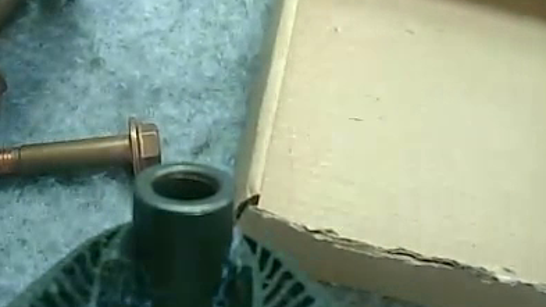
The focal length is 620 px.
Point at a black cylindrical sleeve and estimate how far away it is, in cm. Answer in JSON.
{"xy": [181, 257], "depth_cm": 10.9}
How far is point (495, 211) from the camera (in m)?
0.23
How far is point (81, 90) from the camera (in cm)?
22.6
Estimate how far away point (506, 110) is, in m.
0.25
